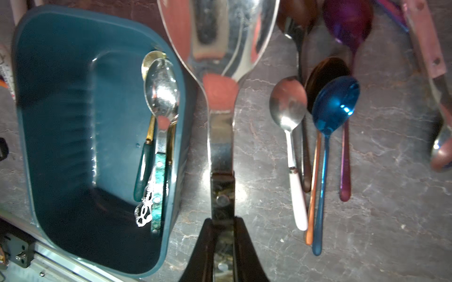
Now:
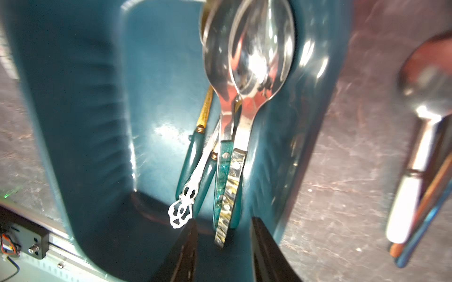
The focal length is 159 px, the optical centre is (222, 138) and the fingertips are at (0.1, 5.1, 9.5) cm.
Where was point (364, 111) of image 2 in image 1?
[254, 127]
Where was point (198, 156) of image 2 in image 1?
[148, 162]
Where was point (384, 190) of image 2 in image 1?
[284, 186]
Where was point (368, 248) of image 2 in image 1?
[288, 238]
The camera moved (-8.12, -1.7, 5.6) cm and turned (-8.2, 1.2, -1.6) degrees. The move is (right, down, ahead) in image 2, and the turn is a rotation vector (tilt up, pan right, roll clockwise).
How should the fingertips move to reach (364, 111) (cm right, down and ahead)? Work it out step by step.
Same point in image 1: (254, 127)
Lens distortion: small
Corrected for the turn = (254, 127) rotated by (8.2, -1.2, 1.6) degrees = (252, 105)
Shift in x = 252 − 364 = -112 px
Pixels from centre = 252 − 222 = 30 px
Depth = (focal length × move right − pixels from centre × move ahead) / shift = (159 × (-8.12) − 30 × 5.6) / (-112) = (-1291.08 − 168) / (-112) = -1459.08 / (-112) = 13.0 cm
Right of the camera = (x − centre x) × depth / focal length = (364 − 222) × 13.0 / 159 = 11.6 cm
Down from the camera = (y − centre y) × depth / focal length = (111 − 138) × 13.0 / 159 = -2.2 cm
Offset = (right, down, depth) − fingertips = (11.6, -2.2, 13.0) − (0.1, 5.1, 9.5) = (11.5, -7.3, 3.5) cm
Between the fingers? no
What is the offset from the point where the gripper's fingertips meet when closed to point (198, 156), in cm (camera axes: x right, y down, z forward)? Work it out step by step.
Same point in image 1: (148, 162)
Lens distortion: small
Corrected for the turn = (148, 162) rotated by (8.2, -1.2, 1.6) degrees = (144, 137)
Shift in x = 144 − 198 = -54 px
Pixels from centre = 144 − 222 = -78 px
Depth = (focal length × move right − pixels from centre × move ahead) / shift = (159 × (-8.12) − (-78) × 5.6) / (-54) = (-1291.08 − (-436.8)) / (-54) = -854.28 / (-54) = 15.8 cm
Right of the camera = (x − centre x) × depth / focal length = (198 − 222) × 15.8 / 159 = -2.4 cm
Down from the camera = (y − centre y) × depth / focal length = (156 − 138) × 15.8 / 159 = 1.8 cm
Offset = (right, down, depth) − fingertips = (-2.4, 1.8, 15.8) − (0.1, 5.1, 9.5) = (-2.5, -3.3, 6.3) cm
Between the fingers? no
